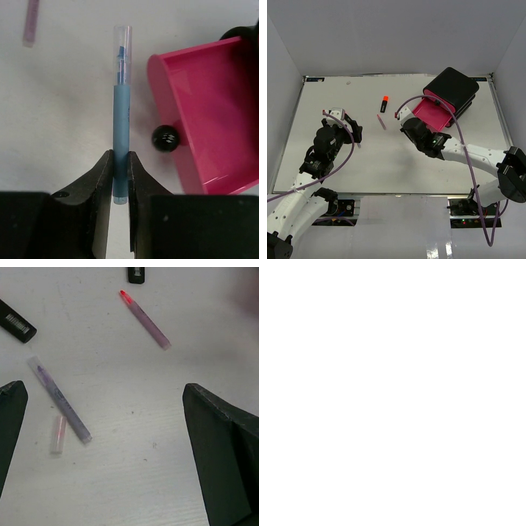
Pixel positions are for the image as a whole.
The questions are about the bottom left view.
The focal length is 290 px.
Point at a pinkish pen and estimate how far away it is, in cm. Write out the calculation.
Pixel: (145, 319)
Opposite edges: (120, 290), (168, 348)
Apparent span = √((168 - 120)² + (348 - 290)²) = 75 px
Real span ≈ 10.5 cm
Distance = focal length · real span / apparent span = 290 · 10.5 / 75 = 40.6 cm
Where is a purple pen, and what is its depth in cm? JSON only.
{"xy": [68, 408], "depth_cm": 33.2}
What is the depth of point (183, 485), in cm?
32.2
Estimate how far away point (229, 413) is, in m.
0.098
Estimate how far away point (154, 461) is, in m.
0.327
